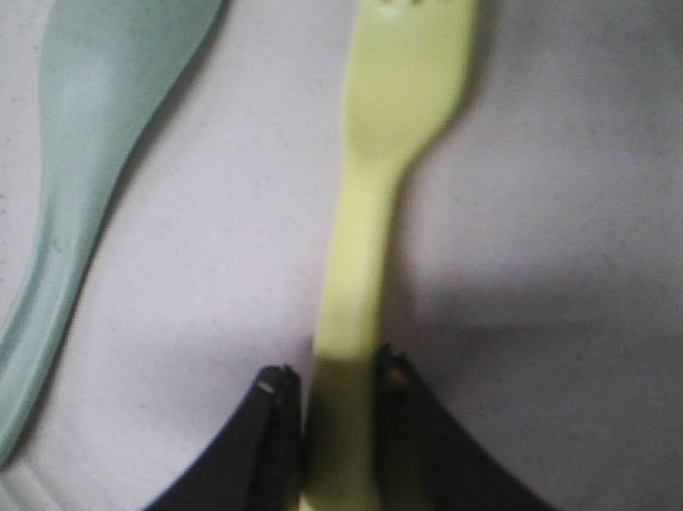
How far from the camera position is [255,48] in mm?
133

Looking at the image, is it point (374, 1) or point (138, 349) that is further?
point (138, 349)

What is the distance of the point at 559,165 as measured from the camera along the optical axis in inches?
4.82

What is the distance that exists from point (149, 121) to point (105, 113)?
1.2cm

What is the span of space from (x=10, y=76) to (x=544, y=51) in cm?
12.2

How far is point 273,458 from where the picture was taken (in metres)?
0.087

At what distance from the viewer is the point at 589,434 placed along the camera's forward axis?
0.402 ft

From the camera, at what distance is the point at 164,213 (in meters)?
0.141

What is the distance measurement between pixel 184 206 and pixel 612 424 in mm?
101

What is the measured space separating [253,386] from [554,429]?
0.206ft

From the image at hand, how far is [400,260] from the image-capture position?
5.13 inches

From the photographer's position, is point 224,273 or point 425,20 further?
point 224,273

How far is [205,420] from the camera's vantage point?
0.143 metres

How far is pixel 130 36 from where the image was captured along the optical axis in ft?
0.413

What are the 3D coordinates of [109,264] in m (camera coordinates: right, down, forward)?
(-0.056, 0.002, 0.144)

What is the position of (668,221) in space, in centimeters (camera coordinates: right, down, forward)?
(6.3, -0.7, 11.9)

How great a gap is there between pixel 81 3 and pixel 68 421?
9.8 centimetres

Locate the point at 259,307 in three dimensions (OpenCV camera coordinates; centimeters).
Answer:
(-1.9, 1.2, 13.8)

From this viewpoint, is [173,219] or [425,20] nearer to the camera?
[425,20]

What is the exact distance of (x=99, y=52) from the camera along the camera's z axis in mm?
127
